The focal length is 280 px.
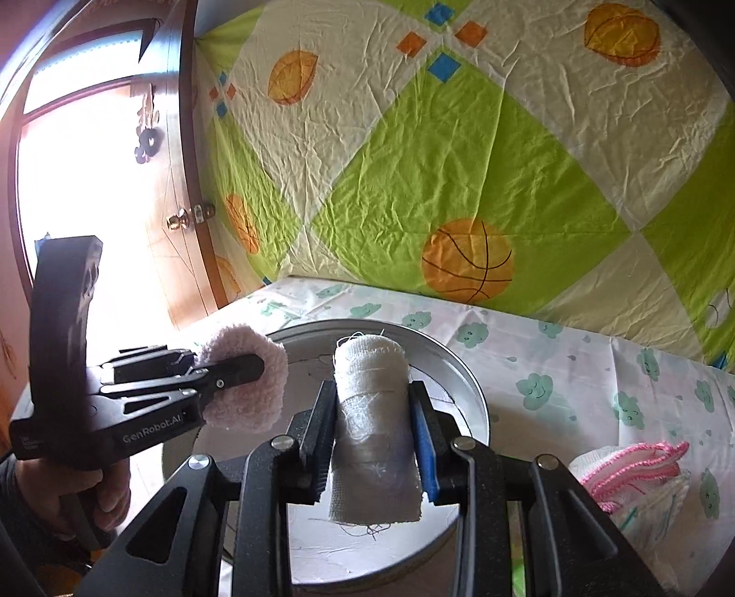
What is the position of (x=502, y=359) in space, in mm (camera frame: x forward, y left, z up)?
(322, -164, -54)

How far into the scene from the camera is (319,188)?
467 mm

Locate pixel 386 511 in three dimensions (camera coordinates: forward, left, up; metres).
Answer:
(0.077, -0.005, -0.064)

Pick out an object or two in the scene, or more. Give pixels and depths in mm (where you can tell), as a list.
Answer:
- pink-trimmed cloth [630, 468]
- brass knob [179, 222]: 672 mm
- white gauze roll [372, 413]: 95 mm
- tray [464, 381]: 221 mm

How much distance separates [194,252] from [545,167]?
2.965 feet

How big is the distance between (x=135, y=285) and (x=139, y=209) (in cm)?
49.7

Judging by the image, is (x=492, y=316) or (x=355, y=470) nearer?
(x=355, y=470)

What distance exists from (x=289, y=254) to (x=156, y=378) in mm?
486

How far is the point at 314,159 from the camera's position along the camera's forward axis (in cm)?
43.9

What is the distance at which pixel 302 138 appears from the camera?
0.430 metres

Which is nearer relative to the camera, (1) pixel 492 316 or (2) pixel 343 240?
(1) pixel 492 316

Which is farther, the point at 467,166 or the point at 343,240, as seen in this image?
the point at 343,240

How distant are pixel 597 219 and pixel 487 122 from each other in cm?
18.6

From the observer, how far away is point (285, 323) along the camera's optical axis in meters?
0.460

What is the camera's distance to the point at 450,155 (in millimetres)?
322

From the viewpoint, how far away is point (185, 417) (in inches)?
4.36

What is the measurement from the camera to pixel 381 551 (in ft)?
0.467

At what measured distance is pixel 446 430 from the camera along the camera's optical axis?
8.5cm
